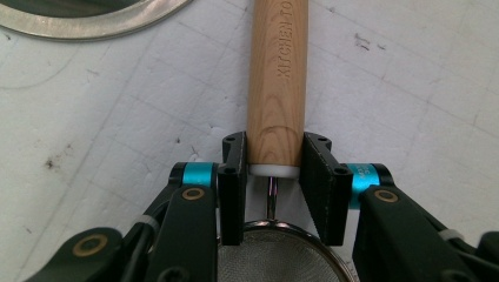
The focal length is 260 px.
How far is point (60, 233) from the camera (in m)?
0.099
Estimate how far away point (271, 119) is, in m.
0.083
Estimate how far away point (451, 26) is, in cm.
12.4
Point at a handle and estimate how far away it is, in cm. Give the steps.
Position in the image: (278, 71)
Endpoints: (250, 81), (305, 83)
Span in the image = sqrt((305 - 250)^2 + (83 - 81)^2) = 55 px
Actual span ≈ 2.0 cm
Distance = focal length * actual span / span in the image = 260 * 2.0 / 55 = 9.5 cm
